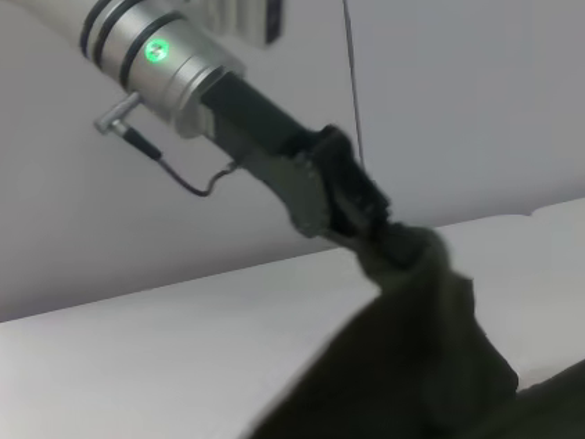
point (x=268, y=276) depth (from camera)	80.3cm
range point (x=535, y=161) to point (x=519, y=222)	9.5cm
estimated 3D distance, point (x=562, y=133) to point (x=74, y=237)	52.4cm
